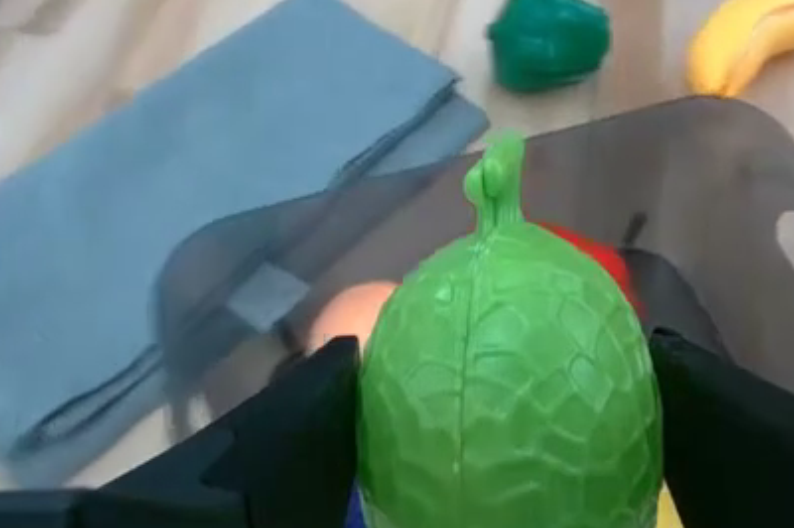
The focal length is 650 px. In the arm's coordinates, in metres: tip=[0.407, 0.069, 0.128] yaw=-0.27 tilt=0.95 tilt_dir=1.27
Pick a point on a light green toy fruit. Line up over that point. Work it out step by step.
Light green toy fruit: at (509, 409)
Going straight down, the gripper lands at: (500, 364)
Offset right in the picture: about -0.002 m
Offset up in the picture: about -0.017 m
Picture right, in the arm's axes = (cos(yaw), sin(yaw)) = (cos(-0.27), sin(-0.27)) = (0.964, -0.267)
Picture up, in the arm's axes = (-sin(yaw), cos(yaw)) = (0.267, 0.964)
Move = offset right * picture right + offset up * picture up = -0.002 * (0.964, -0.267) + (-0.017) * (0.267, 0.964) = (-0.006, -0.016) m
Target = tip + move = (0.407, 0.069) + (-0.006, -0.016) = (0.401, 0.053) m
Length of the move = sqrt((-0.006)^2 + (-0.016)^2) = 0.017 m
Lined up already (within 0.02 m)? 0.017 < 0.02, so yes
